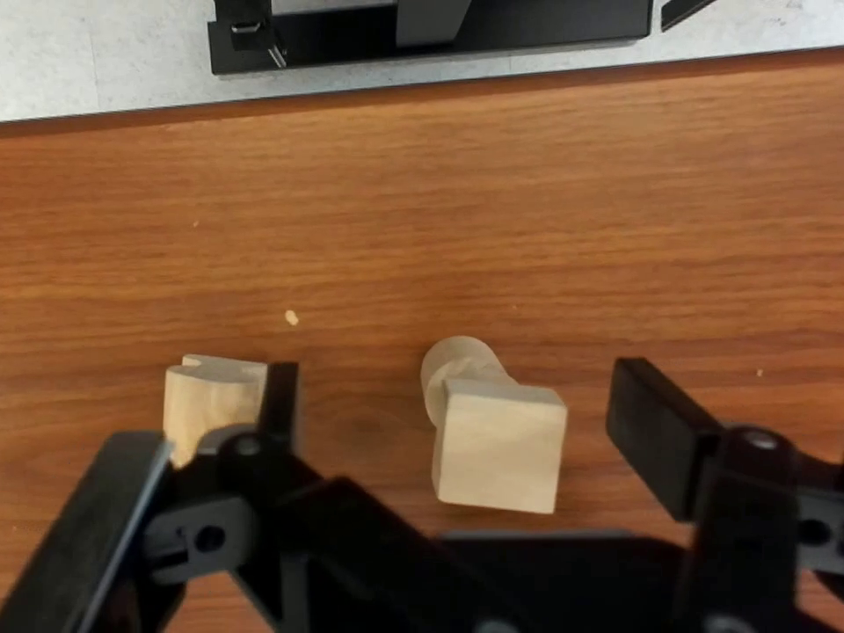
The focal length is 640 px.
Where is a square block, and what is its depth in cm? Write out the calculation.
Location: (498, 449)
Opposite edges: (437, 438), (560, 452)
Span in pixels = √((560 - 437)² + (452 - 438)²) = 124 px
True span ≈ 3.3 cm
Depth = focal length · true span / span in pixels = 640 · 3.3 / 124 = 17.0 cm
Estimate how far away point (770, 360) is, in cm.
23.2
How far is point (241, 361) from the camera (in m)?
0.24
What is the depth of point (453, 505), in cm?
25.0
